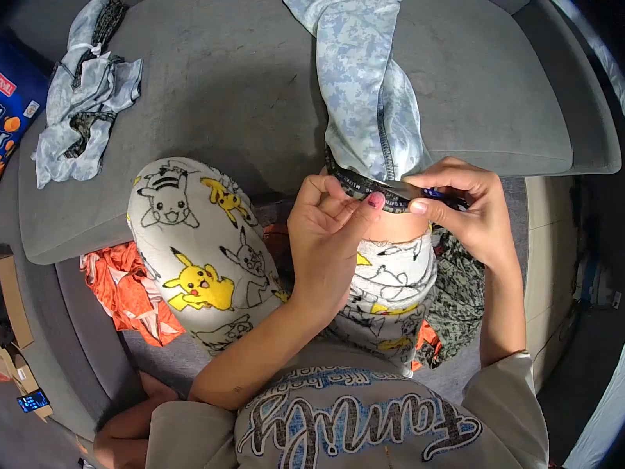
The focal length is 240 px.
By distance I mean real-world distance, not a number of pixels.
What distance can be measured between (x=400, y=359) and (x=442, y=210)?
0.273m

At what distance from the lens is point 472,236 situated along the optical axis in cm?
16.5

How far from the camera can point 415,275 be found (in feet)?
0.821

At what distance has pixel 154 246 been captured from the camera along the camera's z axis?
0.185 metres

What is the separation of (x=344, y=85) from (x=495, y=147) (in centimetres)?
26.8

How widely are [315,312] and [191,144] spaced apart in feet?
0.794

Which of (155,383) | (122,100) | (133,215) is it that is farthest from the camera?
(155,383)

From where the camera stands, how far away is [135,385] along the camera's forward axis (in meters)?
0.622

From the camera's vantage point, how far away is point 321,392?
19.9 cm

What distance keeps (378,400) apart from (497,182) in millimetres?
226

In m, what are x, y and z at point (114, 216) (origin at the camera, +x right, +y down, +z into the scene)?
(-0.291, -0.032, 0.264)

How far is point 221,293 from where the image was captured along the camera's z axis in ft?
0.761

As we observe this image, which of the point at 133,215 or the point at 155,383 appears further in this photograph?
the point at 155,383

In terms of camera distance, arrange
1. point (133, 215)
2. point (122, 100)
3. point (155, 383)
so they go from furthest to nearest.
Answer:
point (155, 383)
point (122, 100)
point (133, 215)

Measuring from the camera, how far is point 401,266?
0.777ft

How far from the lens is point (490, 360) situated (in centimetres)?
22.9

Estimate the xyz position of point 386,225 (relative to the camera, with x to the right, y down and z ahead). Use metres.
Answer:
(0.072, -0.009, 0.226)

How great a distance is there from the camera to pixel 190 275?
20.7cm

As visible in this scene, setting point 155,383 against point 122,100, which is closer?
point 122,100

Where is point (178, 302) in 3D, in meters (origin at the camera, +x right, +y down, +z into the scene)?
(-0.140, 0.071, 0.216)

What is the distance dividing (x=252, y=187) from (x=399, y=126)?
0.625 ft

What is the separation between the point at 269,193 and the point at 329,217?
0.127m
